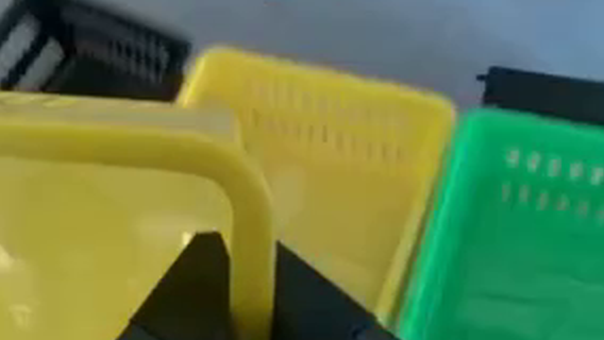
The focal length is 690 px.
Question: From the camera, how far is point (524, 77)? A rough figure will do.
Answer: Around 35 inches

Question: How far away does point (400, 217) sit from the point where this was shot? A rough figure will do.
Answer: Around 12 inches

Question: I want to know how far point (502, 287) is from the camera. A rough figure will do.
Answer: Around 12 inches

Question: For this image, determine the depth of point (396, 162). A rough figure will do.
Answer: Around 13 inches

